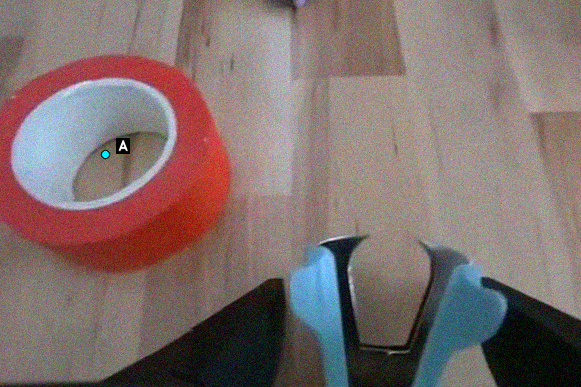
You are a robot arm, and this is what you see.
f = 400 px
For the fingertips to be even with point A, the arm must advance 4 cm.
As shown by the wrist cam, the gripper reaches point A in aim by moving up.
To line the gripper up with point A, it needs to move 9 cm to the left.
